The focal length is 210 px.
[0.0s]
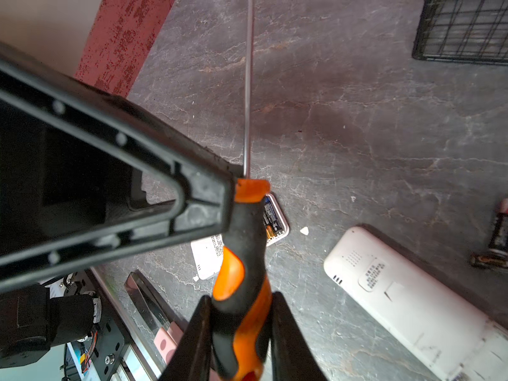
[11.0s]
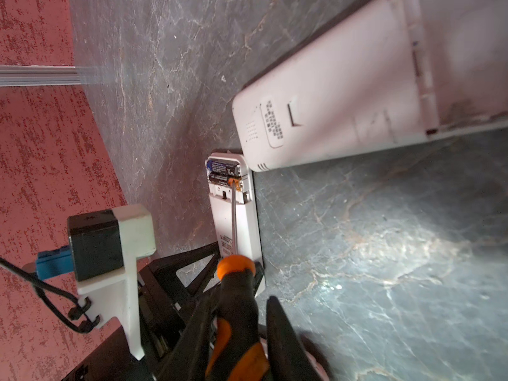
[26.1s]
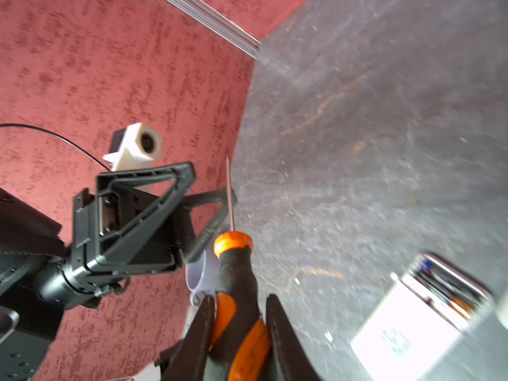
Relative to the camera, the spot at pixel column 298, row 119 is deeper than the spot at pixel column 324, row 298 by 12.5 cm.
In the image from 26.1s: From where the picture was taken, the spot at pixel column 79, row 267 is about 13.6 cm away.
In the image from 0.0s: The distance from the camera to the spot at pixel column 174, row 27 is 47.8 cm.
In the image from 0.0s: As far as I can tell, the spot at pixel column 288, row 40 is 32.5 cm from the camera.
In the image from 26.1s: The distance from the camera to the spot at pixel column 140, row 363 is 60.5 cm.
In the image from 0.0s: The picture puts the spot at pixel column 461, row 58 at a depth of 22.1 cm.
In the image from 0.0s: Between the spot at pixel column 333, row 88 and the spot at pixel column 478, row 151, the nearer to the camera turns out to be the spot at pixel column 478, row 151.
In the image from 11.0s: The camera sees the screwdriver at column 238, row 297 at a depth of 8.8 cm.
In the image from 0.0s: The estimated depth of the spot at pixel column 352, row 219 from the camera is 23.0 cm.
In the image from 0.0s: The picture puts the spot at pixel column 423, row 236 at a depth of 20.4 cm.
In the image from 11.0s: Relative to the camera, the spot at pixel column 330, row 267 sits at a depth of 15.3 cm.
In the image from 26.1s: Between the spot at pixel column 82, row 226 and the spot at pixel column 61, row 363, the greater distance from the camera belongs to the spot at pixel column 61, row 363.
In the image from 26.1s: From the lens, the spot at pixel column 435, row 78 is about 25.9 cm away.
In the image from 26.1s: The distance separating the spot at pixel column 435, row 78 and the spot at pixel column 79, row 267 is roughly 38.5 cm.
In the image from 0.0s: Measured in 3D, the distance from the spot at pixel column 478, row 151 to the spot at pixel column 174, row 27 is 57.3 cm.
